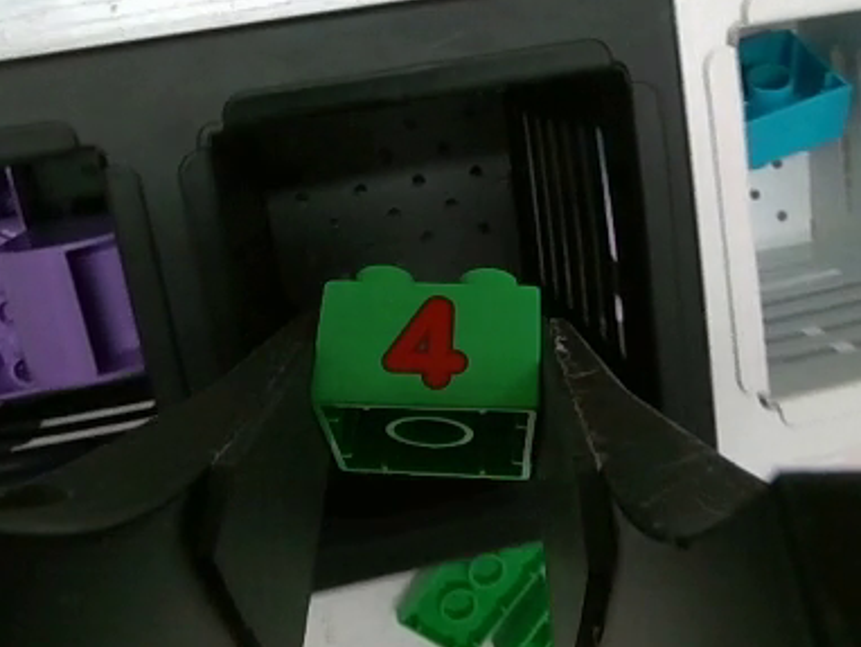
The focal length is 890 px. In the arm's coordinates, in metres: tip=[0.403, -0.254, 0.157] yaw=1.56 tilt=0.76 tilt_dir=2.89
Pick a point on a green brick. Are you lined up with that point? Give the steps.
Green brick: pixel (465, 424)
Spot straight below the gripper: (433, 335)
Offset right in the picture ≈ 0.003 m
Offset up in the picture ≈ -0.012 m
Picture right, in the arm's axes = (cos(yaw), sin(yaw)) = (cos(1.56), sin(1.56)) = (0.011, 1.000)
Picture up, in the arm's axes = (-sin(yaw), cos(yaw)) = (-1.000, 0.011)
Move = offset right · picture right + offset up · picture up = 0.003 · (0.011, 1.000) + (-0.012) · (-1.000, 0.011) = (0.012, 0.003) m
New position = tip + move = (0.403, -0.254) + (0.012, 0.003) = (0.415, -0.251) m
Length of the move = √(0.012² + 0.003²) = 0.012 m
Lined up (within 0.02 m)? 0.012 < 0.02, so yes
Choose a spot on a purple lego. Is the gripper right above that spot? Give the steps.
Purple lego: pixel (64, 282)
Spot straight below the gripper: (433, 335)
Offset right in the picture ≈ -0.070 m
Offset up in the picture ≈ 0.000 m
Picture right, in the arm's axes = (cos(yaw), sin(yaw)) = (cos(1.56), sin(1.56)) = (0.011, 1.000)
Picture up, in the arm's axes = (-sin(yaw), cos(yaw)) = (-1.000, 0.011)
Move = offset right · picture right + offset up · picture up = -0.070 · (0.011, 1.000) + 0.000 · (-1.000, 0.011) = (-0.001, -0.070) m
New position = tip + move = (0.403, -0.254) + (-0.001, -0.070) = (0.402, -0.324) m
Length of the move = √((-0.001)² + (-0.070)²) = 0.070 m
Lined up (within 0.02 m)? 0.070 ≥ 0.02, so no
